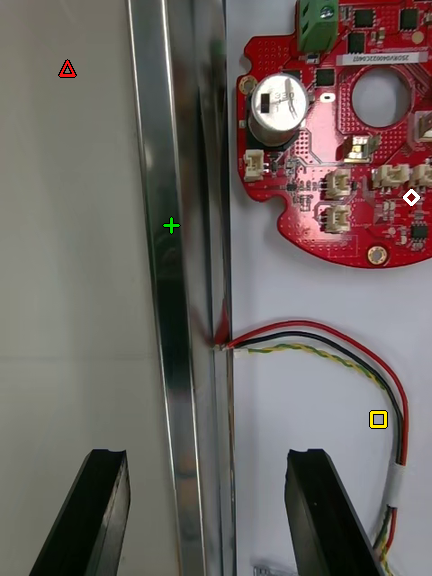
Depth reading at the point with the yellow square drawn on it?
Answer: 15 cm
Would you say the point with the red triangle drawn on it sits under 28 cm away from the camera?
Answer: Yes
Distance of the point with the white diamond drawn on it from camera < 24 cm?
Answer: Yes
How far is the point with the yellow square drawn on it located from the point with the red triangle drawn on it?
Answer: 18 cm
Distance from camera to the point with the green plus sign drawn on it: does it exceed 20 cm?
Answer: No
